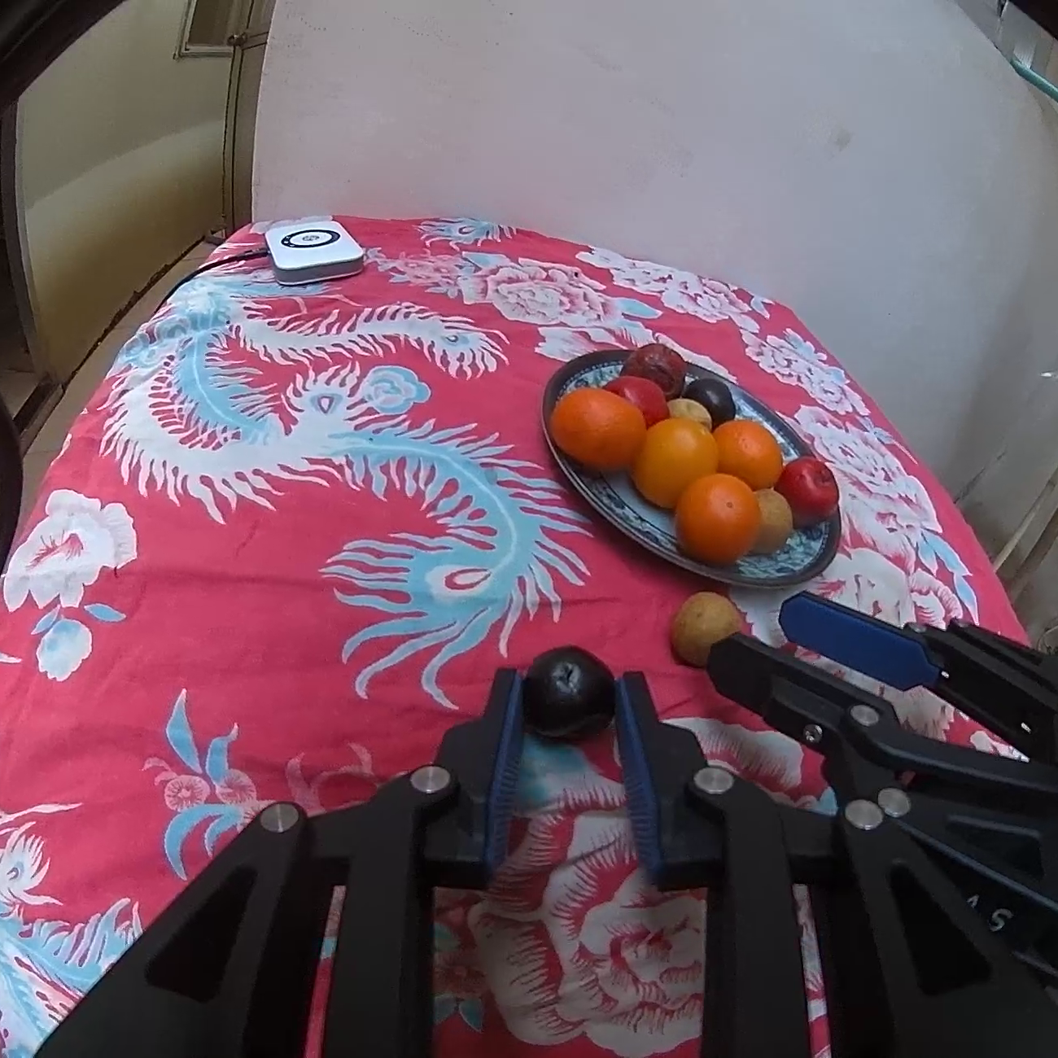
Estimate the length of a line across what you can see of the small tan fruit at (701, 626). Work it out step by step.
Actual size ≈ 2.4 cm
Edges: (674, 654), (728, 600)
Size in the image = √((728 - 674)² + (654 - 600)²) = 76 px
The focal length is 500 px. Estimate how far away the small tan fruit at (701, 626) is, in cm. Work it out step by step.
Depth = focal length × actual size / size in the image = 500 × 2.4 / 76 = 15.8 cm
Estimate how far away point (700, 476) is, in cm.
17.7
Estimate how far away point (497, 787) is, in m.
0.081
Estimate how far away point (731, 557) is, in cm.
16.3
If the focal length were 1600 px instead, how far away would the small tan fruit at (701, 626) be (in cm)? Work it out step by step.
Depth = focal length × actual size / size in the image = 1600 × 2.4 / 76 = 50.5 cm
